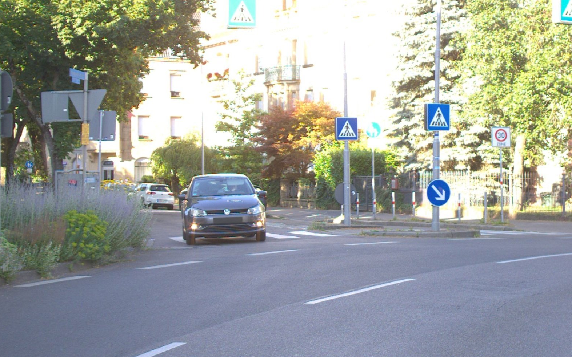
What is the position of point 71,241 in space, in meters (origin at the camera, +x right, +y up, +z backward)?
(-3.08, -0.90, -17.86)

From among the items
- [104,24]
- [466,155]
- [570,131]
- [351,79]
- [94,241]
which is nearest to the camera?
[94,241]

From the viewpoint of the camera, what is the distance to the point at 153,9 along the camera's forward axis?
3615 cm

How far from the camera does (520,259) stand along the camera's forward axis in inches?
735

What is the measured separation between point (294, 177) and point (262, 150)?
9095 mm

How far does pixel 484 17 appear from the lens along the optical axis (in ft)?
156

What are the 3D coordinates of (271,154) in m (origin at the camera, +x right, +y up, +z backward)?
(-0.88, 1.40, -73.41)

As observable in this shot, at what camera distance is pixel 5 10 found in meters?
35.5

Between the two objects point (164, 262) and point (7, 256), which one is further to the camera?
point (164, 262)

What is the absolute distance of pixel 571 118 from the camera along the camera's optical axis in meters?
38.7

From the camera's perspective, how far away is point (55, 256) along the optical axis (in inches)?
680

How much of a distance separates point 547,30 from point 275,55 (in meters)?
40.0

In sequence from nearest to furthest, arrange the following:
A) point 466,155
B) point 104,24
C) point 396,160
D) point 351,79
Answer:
point 104,24 < point 466,155 < point 396,160 < point 351,79

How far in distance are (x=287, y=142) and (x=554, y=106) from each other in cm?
2534

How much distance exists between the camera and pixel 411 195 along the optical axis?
48432mm

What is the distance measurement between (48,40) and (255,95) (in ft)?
117

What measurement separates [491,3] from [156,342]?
3229 centimetres

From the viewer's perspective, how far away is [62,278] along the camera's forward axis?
16426 millimetres

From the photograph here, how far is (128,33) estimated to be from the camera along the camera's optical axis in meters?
36.7

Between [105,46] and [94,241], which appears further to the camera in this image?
[105,46]

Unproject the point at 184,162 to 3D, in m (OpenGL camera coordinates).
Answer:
(-6.26, 1.00, -77.04)

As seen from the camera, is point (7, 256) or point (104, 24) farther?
point (104, 24)

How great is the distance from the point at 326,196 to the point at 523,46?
20.8m
